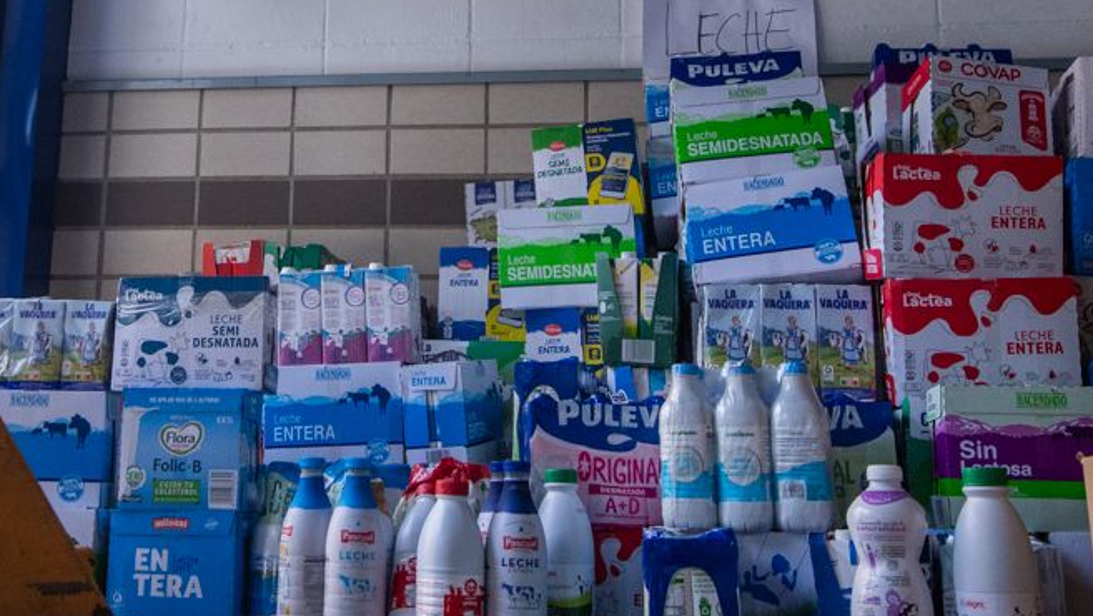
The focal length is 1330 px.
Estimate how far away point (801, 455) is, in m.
2.270
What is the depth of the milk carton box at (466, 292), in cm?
331.6
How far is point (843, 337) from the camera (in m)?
2.711
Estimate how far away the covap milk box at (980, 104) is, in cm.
288.5
